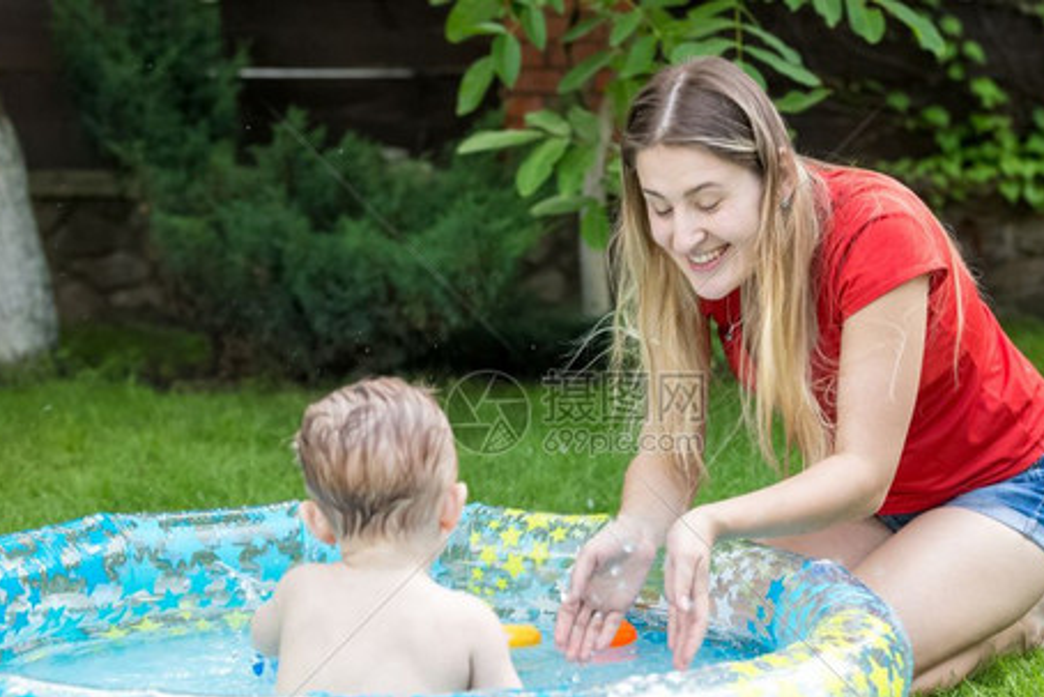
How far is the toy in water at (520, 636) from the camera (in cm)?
280.1
